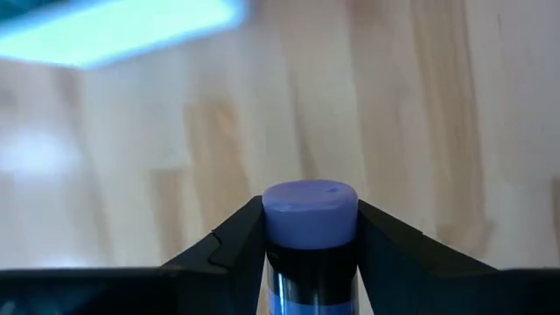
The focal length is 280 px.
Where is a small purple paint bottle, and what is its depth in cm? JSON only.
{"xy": [310, 206], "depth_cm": 8.4}
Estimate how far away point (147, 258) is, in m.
0.245
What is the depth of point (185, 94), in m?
0.223
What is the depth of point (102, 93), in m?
0.235
